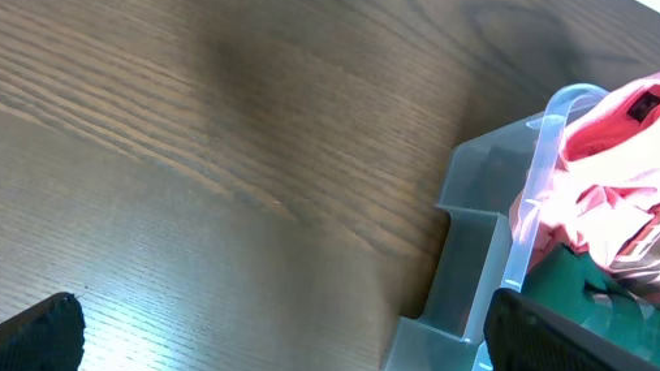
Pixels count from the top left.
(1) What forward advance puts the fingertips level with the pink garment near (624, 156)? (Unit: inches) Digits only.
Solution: 5.9
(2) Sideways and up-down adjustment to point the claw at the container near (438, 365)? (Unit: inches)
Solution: right by 4.8, down by 7.8
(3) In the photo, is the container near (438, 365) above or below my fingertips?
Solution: below
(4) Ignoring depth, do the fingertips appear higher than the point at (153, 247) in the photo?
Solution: no
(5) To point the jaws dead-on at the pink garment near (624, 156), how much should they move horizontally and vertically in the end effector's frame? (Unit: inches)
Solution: right by 8.0, down by 1.2
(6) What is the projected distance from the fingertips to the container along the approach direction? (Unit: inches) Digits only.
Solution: 5.6
